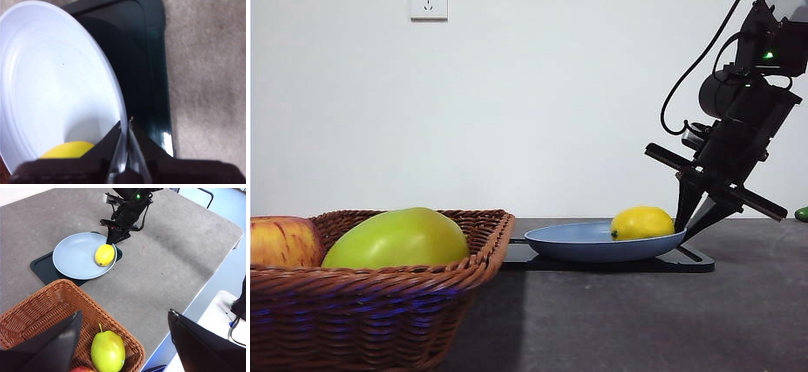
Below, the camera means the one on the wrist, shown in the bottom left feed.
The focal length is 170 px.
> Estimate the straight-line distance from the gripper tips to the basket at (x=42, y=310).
15.0 inches.
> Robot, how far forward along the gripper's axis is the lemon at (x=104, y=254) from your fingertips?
16.7 inches.
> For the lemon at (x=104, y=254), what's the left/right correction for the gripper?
Left: 2.6 inches.
